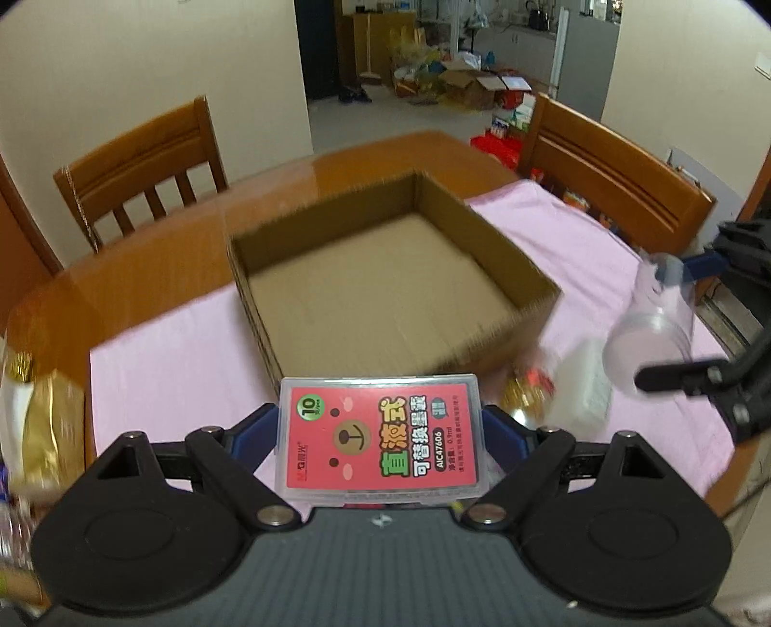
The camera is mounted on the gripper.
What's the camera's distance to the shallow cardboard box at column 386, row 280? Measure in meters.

~0.387 meters.

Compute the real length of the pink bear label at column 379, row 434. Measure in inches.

~2.8 inches.

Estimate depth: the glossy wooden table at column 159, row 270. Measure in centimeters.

~43.6 centimeters.

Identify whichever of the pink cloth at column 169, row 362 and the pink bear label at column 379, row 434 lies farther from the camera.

The pink cloth.

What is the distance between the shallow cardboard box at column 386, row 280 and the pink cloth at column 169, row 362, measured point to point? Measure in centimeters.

~25.7 centimeters.

